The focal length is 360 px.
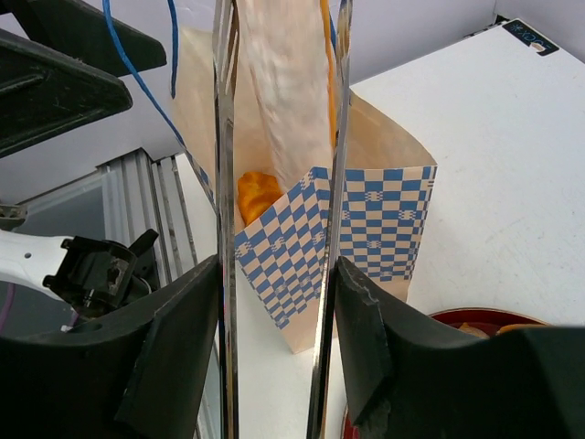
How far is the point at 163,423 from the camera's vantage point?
84 mm

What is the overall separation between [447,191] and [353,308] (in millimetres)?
466

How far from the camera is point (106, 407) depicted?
6.1 centimetres

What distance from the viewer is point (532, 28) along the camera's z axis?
25.33 inches

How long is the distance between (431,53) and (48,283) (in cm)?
71.2

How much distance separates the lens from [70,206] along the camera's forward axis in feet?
2.16

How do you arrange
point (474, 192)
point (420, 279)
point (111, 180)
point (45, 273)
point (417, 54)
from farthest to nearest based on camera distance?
1. point (417, 54)
2. point (111, 180)
3. point (474, 192)
4. point (420, 279)
5. point (45, 273)

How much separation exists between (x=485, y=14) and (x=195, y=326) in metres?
0.85

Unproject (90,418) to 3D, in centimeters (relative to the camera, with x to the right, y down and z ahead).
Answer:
(-3.3, 3.2, 5.8)

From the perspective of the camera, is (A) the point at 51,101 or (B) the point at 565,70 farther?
(B) the point at 565,70

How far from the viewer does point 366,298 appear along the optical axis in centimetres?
9.8

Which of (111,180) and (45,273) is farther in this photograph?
(111,180)

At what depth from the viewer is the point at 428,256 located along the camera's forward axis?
1.550ft

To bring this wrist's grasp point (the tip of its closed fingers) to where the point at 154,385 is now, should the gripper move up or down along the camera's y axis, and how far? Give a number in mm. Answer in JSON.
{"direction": "down", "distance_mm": 18}

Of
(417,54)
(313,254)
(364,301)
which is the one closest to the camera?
(364,301)

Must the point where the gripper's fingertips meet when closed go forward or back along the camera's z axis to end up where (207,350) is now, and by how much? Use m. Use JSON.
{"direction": "back", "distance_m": 0.024}

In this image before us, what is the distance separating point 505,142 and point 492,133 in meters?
0.03

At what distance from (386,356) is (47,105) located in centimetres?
17.7

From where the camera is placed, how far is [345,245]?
30.7cm

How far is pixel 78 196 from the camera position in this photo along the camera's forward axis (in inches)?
26.30

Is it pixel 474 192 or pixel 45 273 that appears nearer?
pixel 45 273

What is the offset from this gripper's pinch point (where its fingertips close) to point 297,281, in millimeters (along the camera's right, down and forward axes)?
(10, 32, 160)

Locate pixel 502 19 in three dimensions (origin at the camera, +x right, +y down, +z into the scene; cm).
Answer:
(41.6, -40.7, 70.3)

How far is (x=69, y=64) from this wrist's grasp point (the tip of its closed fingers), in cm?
12.5

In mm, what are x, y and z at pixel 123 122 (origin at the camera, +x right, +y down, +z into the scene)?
(-296, -180, 623)

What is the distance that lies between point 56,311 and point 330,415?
43.6 centimetres

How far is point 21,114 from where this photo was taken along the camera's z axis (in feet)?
0.53
